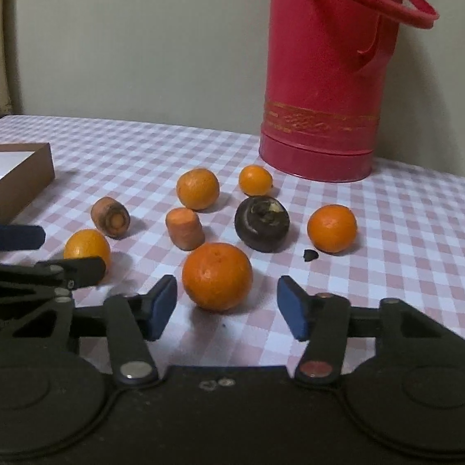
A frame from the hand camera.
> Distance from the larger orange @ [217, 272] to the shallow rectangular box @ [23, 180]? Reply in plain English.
I get 234 millimeters.
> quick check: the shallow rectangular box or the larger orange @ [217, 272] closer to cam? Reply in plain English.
The nearer one is the larger orange.
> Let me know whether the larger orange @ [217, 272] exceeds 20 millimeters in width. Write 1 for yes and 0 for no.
1
